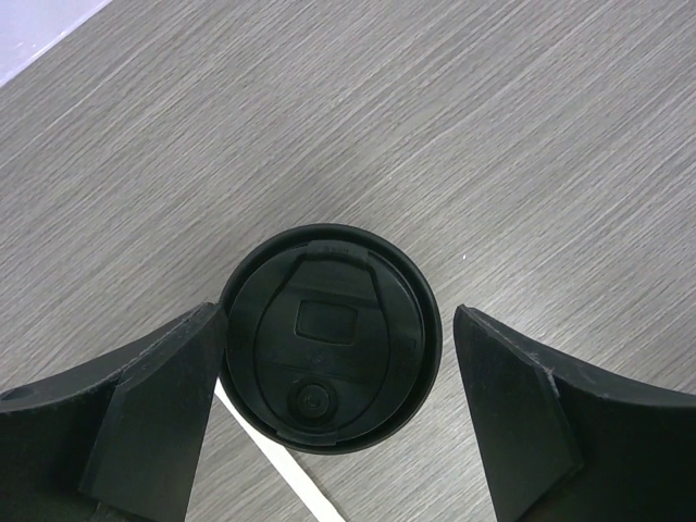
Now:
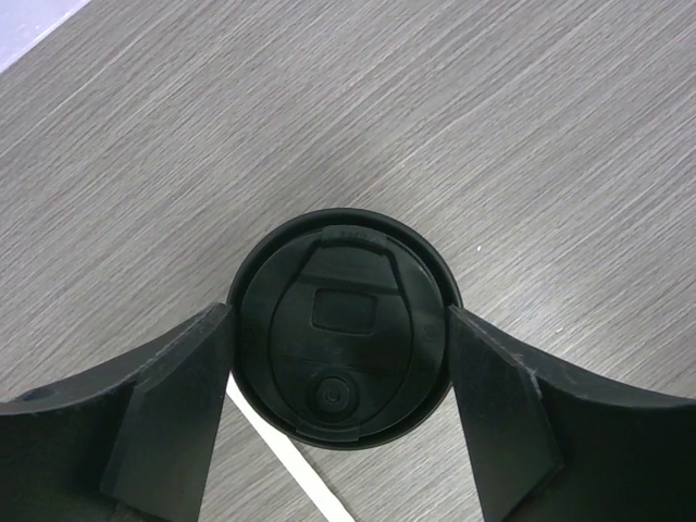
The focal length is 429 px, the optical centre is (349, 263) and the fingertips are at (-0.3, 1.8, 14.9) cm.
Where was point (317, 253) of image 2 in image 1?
[302, 266]
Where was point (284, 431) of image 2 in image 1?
[268, 435]
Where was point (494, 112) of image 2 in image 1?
[476, 126]
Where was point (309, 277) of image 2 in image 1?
[294, 289]
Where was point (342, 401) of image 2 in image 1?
[321, 407]
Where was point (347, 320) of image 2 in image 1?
[328, 330]
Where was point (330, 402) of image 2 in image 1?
[310, 408]
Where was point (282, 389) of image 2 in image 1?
[265, 394]
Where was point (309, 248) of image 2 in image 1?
[295, 261]
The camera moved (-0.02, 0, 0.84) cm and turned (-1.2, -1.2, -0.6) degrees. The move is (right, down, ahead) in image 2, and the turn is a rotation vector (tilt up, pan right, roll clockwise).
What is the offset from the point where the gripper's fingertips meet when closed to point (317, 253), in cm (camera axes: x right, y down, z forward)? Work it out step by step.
In image 1: (302, 266)
Lens distortion: small
Without the rotation = (302, 266) rotated by (1.2, 1.2, 0.6) degrees = (311, 257)
Parallax in x = 311 − 317 = -6 px, too small to triangulate
Depth ≈ 14.5 cm
Right of the camera = (x − centre x) × depth / focal length = (317 − 349) × 14.5 / 429 = -1.1 cm
Down from the camera = (y − centre y) × depth / focal length = (253 − 263) × 14.5 / 429 = -0.3 cm
From the fingertips = (right, down, depth) − fingertips = (-1.1, -0.3, 14.5) − (-0.3, 1.8, 14.9) = (-0.8, -2.1, -0.4) cm
Between the fingers? maybe
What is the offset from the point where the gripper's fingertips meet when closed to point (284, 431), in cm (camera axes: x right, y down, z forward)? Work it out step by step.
In image 1: (268, 435)
Lens distortion: too large to triangulate
Depth ≈ 15.0 cm
Right of the camera = (x − centre x) × depth / focal length = (284 − 349) × 15.0 / 429 = -2.3 cm
Down from the camera = (y − centre y) × depth / focal length = (431 − 263) × 15.0 / 429 = 5.9 cm
From the fingertips = (right, down, depth) − fingertips = (-2.3, 5.9, 15.0) − (-0.3, 1.8, 14.9) = (-2.0, 4.1, 0.1) cm
Between the fingers? no
